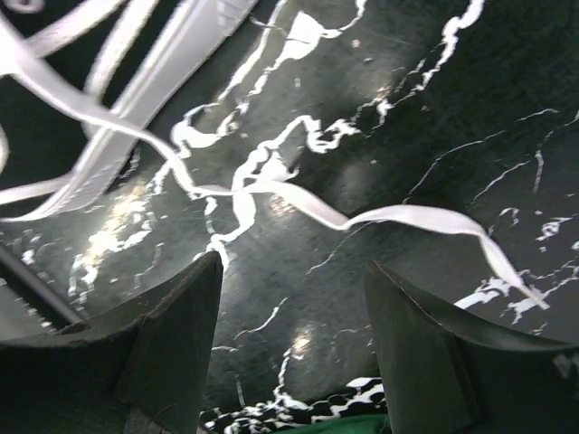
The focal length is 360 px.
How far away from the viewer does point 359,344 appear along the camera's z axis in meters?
0.204

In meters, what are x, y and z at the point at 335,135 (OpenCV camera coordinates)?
(0.019, -0.039, 0.162)

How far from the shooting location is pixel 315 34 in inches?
5.81

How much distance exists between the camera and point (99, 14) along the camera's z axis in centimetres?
11.7

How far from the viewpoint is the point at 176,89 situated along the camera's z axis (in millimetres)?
167

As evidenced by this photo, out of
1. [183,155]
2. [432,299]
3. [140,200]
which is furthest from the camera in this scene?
[140,200]

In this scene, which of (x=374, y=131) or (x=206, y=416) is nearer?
(x=374, y=131)

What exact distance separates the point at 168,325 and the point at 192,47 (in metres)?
0.110

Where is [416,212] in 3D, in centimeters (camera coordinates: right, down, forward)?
(5.7, -0.4, 16.4)

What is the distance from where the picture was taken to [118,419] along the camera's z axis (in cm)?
6.8

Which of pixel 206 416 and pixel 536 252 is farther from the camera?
pixel 206 416

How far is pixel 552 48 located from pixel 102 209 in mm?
241

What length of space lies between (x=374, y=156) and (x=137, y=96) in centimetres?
10.4

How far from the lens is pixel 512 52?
0.131 metres

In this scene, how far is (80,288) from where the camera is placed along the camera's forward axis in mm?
260

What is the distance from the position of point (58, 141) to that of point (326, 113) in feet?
0.367

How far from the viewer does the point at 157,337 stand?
3.21 inches
